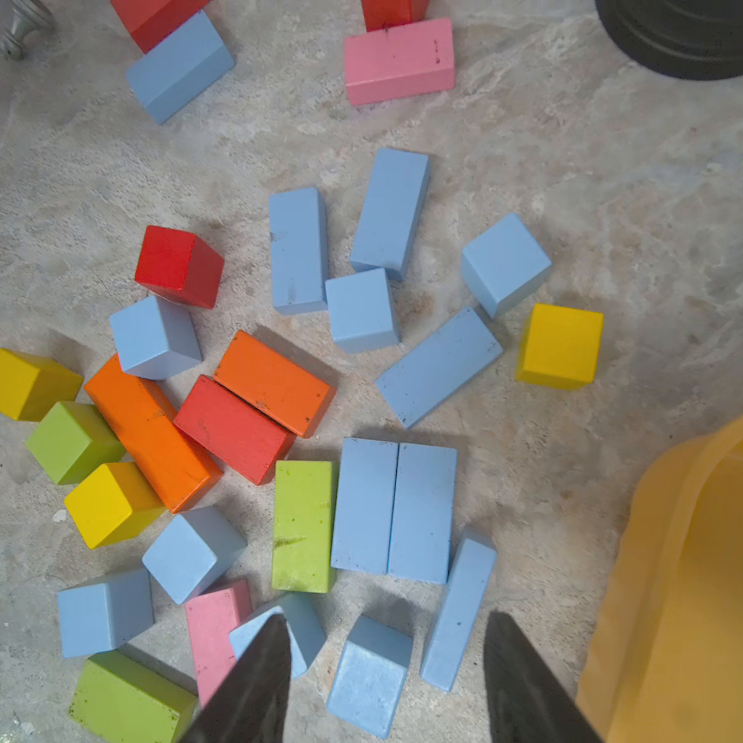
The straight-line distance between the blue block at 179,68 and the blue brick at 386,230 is 6.7 inches.
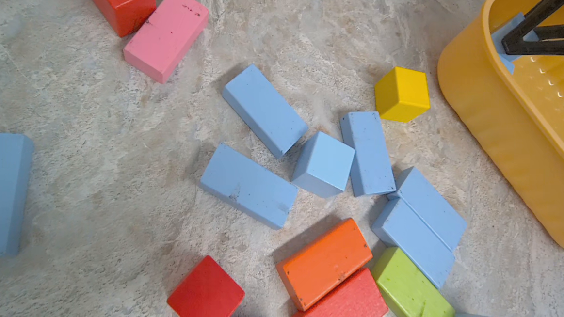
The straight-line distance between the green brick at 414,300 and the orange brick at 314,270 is 2.9 inches.
